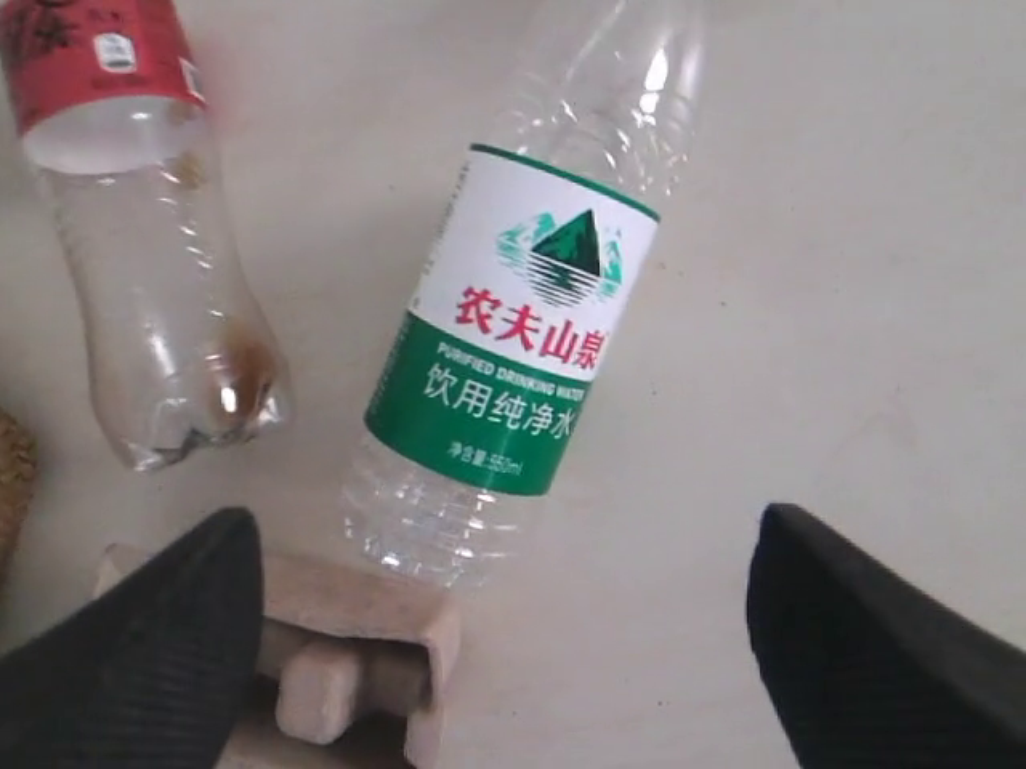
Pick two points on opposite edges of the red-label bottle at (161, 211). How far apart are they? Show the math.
Actual size ≈ 6.2 cm
Edges: (61, 241), (222, 194)
Apparent size = sqrt((222 - 61)^2 + (241 - 194)^2) = 168 px
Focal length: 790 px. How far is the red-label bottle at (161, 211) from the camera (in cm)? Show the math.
Depth = focal length * actual size / apparent size = 790 * 6.2 / 168 = 29.2 cm
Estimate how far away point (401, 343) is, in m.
0.234
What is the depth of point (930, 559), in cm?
24.6
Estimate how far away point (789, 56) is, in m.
0.254
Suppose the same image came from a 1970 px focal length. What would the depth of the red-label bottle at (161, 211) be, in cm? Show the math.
Depth = focal length * actual size / apparent size = 1970 * 6.2 / 168 = 72.7 cm
